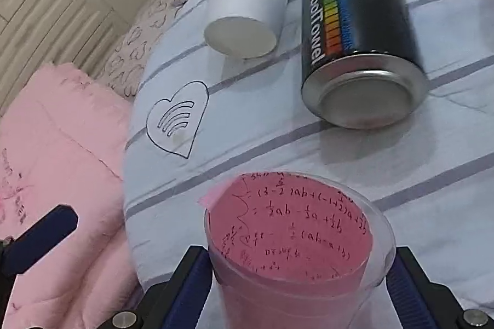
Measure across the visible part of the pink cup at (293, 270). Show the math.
Physical span ≈ 6.1 cm
Edges: (206, 211), (355, 313)
Span in the image = √((355 − 206)² + (313 − 211)²) = 181 px
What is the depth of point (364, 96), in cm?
15.6
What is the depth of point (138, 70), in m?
1.082
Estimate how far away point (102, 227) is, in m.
0.554
